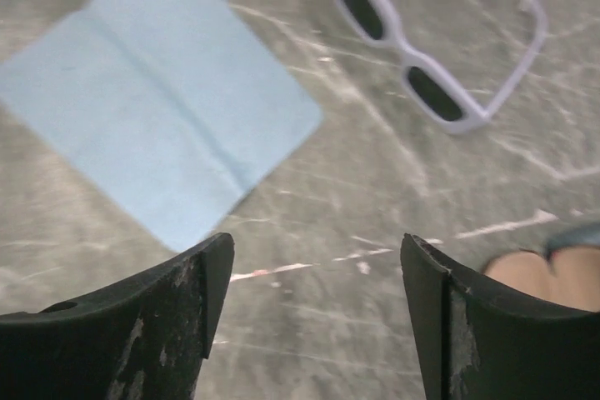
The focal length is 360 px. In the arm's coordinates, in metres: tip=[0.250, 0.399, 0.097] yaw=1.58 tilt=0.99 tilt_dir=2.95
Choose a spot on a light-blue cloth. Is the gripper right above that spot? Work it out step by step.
Light-blue cloth: at (151, 87)
Where the gripper would land: (283, 239)
Error right in the image ≈ -0.081 m
Error up in the image ≈ 0.090 m
Image right, in the arm's axes = (cos(yaw), sin(yaw)) = (cos(1.58), sin(1.58)) = (-0.009, 1.000)
Image up, in the arm's axes = (-sin(yaw), cos(yaw)) = (-1.000, -0.009)
Move = error right × image right + error up × image up = -0.081 × (-0.009, 1.000) + 0.090 × (-1.000, -0.009) = (-0.089, -0.082) m
Target = tip + move = (0.250, 0.399) + (-0.089, -0.082) = (0.161, 0.317) m
Distance to move = √((-0.089)² + (-0.082)²) = 0.121 m
Lined up (within 0.02 m)? 0.121 ≥ 0.02, so no
